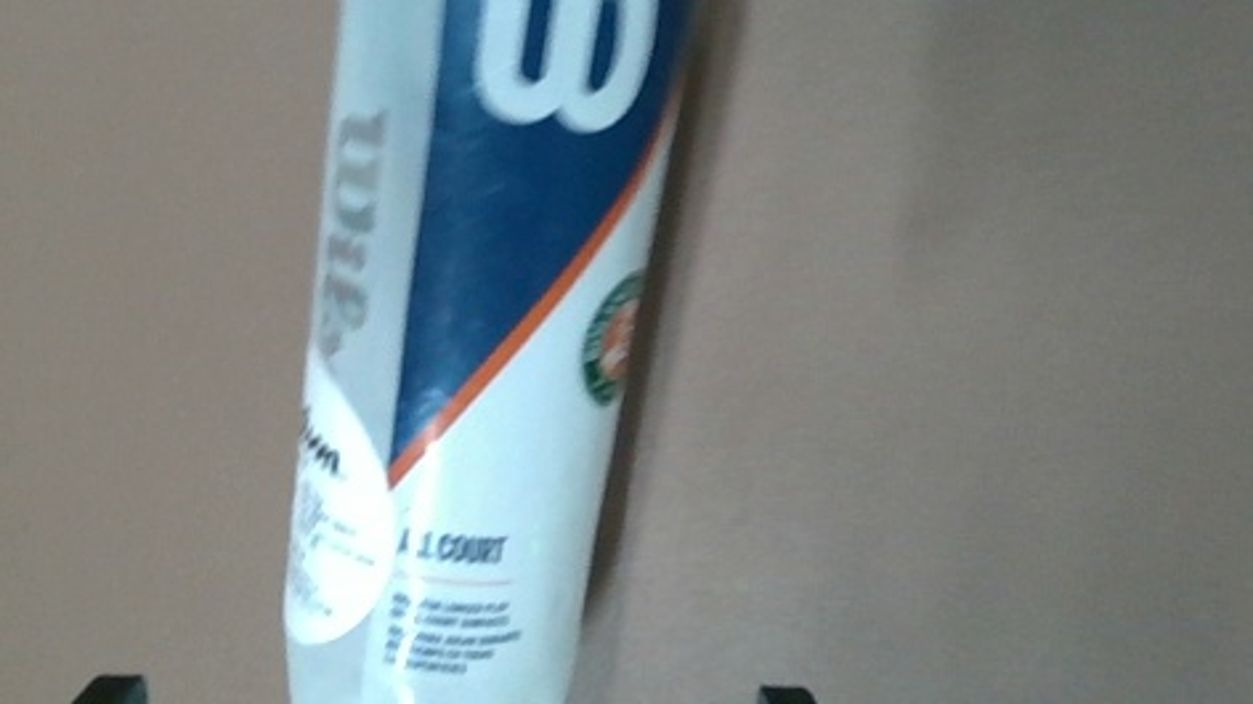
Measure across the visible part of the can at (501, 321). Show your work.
True span ≈ 6.9 cm
Edges: (315, 291), (629, 343)
Apparent span = √((629 − 315)² + (343 − 291)²) = 318 px
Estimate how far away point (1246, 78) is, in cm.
21.3
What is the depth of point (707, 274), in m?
0.258
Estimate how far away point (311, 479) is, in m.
0.232
